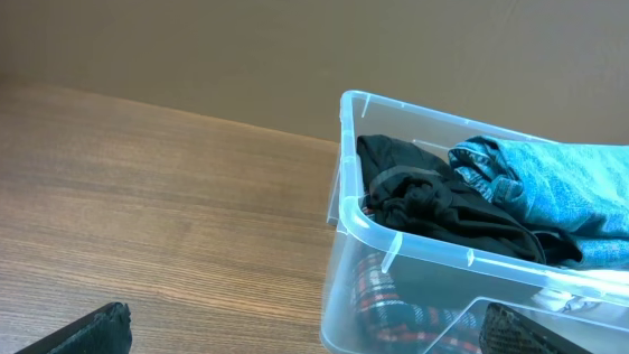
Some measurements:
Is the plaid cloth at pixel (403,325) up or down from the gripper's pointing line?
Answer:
down
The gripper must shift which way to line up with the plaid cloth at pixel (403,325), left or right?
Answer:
right
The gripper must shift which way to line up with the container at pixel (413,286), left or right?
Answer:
right
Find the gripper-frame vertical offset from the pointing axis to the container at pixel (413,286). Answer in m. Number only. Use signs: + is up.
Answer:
-0.077
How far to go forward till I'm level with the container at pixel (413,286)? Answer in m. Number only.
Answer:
0.103
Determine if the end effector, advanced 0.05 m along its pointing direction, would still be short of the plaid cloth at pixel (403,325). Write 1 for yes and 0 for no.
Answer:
1
